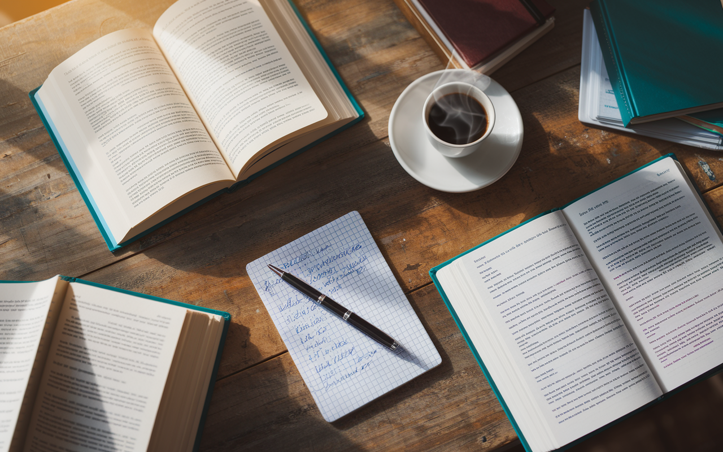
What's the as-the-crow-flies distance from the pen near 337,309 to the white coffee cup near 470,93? 236 mm
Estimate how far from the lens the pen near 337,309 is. 444 mm
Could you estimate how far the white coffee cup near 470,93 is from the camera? 435 mm
